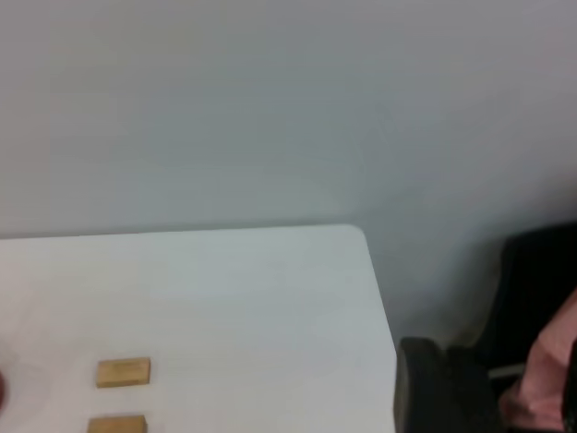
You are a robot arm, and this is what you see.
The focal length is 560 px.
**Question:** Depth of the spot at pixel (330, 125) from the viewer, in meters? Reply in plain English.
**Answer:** The spot at pixel (330, 125) lies at roughly 0.735 meters from the camera.

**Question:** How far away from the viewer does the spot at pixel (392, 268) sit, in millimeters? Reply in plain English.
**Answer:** The camera sees the spot at pixel (392, 268) at a depth of 974 millimeters.

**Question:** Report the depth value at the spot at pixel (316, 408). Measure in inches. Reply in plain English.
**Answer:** The distance from the camera to the spot at pixel (316, 408) is 26.3 inches.

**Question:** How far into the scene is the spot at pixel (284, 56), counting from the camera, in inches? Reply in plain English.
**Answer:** The distance between the lens and the spot at pixel (284, 56) is 25.8 inches.

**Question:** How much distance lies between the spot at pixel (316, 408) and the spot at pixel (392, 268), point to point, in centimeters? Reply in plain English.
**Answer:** The spot at pixel (316, 408) and the spot at pixel (392, 268) are 36.6 centimeters apart.

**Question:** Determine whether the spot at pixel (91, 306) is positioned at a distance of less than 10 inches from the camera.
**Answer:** no

